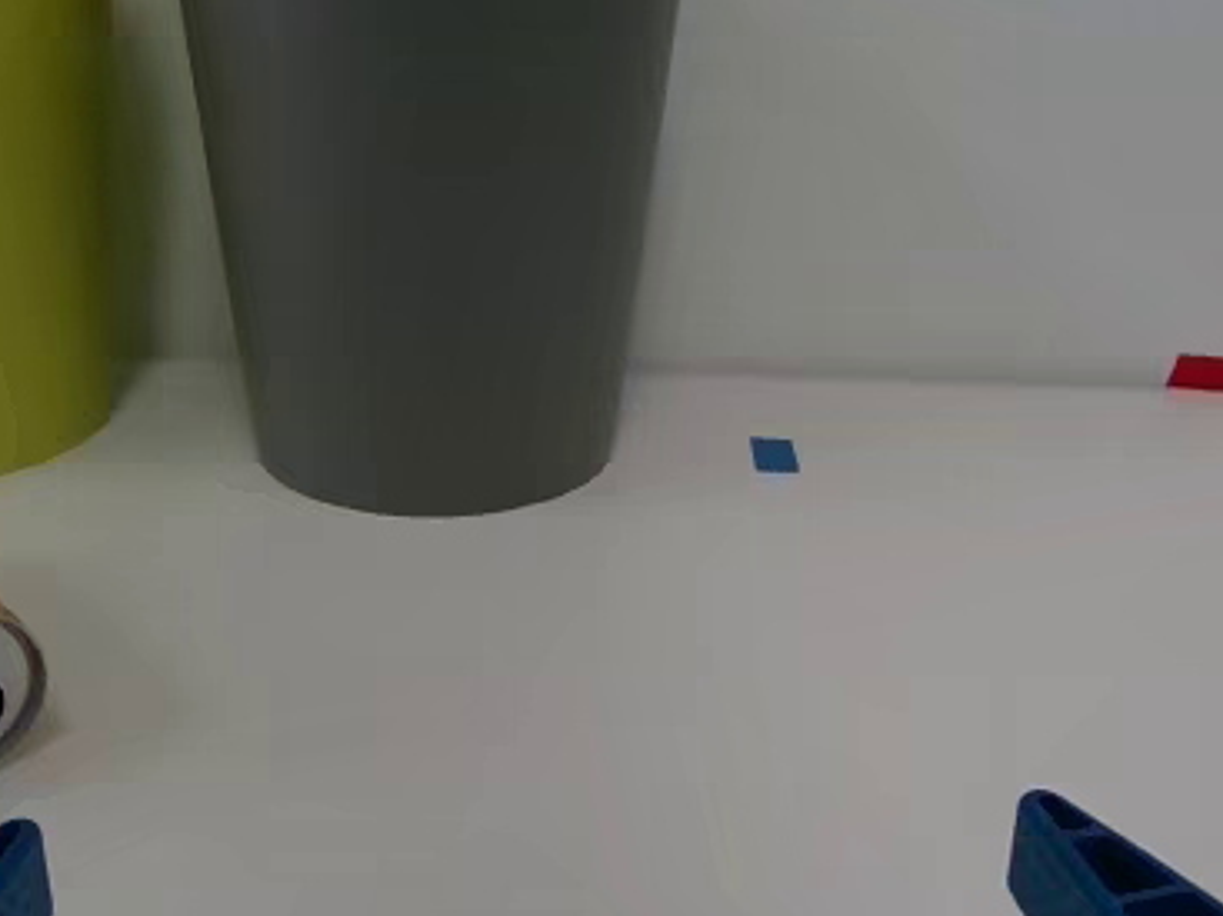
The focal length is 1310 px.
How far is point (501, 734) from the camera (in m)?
0.380
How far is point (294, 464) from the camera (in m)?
0.525
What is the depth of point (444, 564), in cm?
47.6
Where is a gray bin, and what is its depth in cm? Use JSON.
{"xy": [434, 178], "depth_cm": 44.9}
